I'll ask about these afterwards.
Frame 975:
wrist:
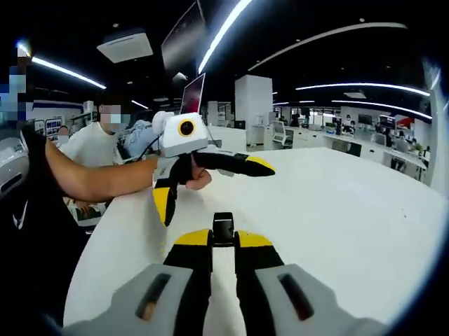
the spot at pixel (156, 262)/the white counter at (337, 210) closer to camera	The spot at pixel (156, 262).
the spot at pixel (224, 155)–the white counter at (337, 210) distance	25.1 cm.
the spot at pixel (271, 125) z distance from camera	359.8 cm.
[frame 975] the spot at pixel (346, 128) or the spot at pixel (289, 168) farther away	The spot at pixel (346, 128).
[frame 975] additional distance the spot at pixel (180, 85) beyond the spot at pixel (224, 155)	109.5 cm.
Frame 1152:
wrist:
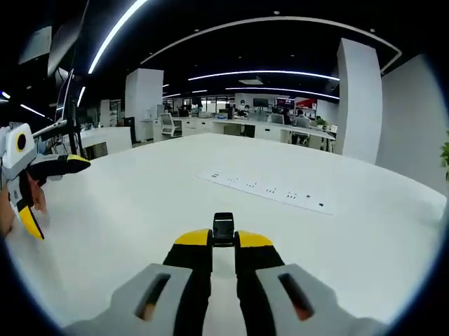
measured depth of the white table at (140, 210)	19.9 cm.
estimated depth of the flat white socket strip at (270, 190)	27.6 cm.
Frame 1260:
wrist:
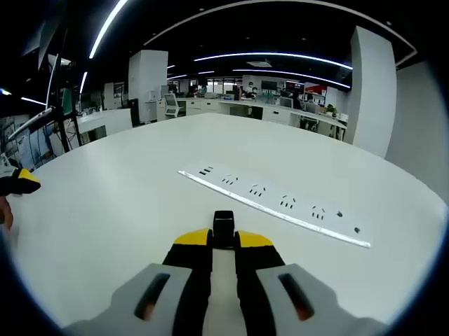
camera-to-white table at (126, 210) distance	14.1 cm.
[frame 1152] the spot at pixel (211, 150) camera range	54.6 cm.
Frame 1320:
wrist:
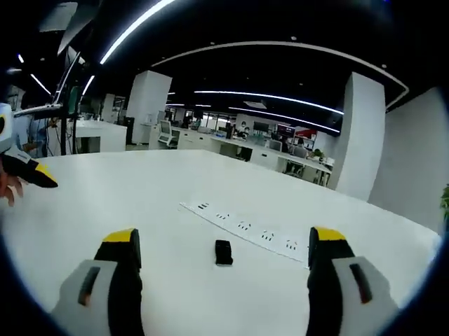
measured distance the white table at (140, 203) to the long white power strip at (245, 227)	18.5 cm.
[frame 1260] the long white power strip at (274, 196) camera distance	18.0 cm.
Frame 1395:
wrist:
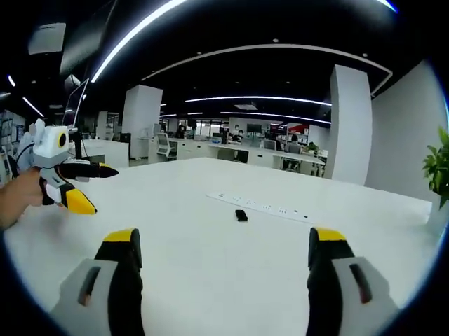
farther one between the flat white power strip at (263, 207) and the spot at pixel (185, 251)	The flat white power strip at (263, 207).
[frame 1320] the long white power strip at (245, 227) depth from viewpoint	22.6 cm.
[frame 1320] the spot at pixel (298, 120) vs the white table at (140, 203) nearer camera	The white table at (140, 203).
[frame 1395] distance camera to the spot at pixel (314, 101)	366.8 cm.
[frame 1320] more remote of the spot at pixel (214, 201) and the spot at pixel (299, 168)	The spot at pixel (299, 168).
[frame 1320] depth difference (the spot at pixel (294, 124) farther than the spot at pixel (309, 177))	79.8 cm.
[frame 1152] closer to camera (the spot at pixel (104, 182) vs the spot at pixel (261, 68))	The spot at pixel (104, 182).
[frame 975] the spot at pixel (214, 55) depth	309.8 cm.
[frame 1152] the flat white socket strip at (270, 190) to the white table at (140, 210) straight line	23.6 cm.
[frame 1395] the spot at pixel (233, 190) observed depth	45.7 cm.
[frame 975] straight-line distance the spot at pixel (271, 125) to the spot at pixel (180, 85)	283.0 cm.
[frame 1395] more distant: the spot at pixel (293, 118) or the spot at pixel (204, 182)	The spot at pixel (293, 118).
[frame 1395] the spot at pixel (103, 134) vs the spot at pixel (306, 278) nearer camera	The spot at pixel (306, 278).
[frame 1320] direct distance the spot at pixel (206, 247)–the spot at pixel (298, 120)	543.9 cm.
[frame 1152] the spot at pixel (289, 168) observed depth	40.1 cm.
